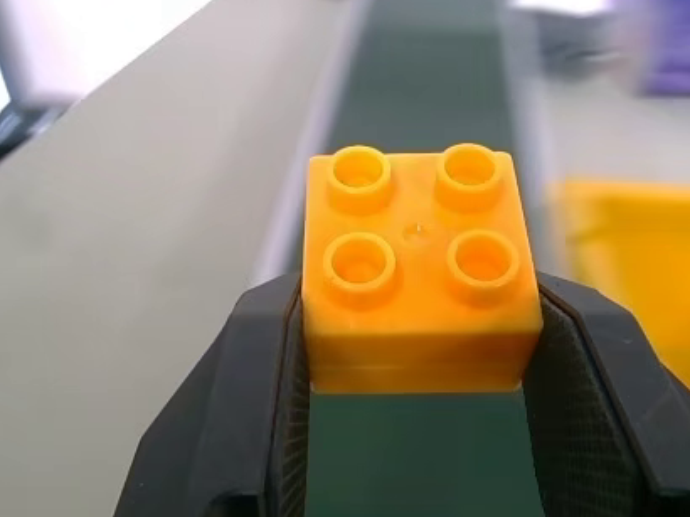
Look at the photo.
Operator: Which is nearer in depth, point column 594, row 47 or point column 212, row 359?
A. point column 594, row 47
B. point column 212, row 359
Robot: B
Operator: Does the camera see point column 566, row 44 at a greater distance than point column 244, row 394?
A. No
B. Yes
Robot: B
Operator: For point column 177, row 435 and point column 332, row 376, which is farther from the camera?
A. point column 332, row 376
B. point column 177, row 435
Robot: A
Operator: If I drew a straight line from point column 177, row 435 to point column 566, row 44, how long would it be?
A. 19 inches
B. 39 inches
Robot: A
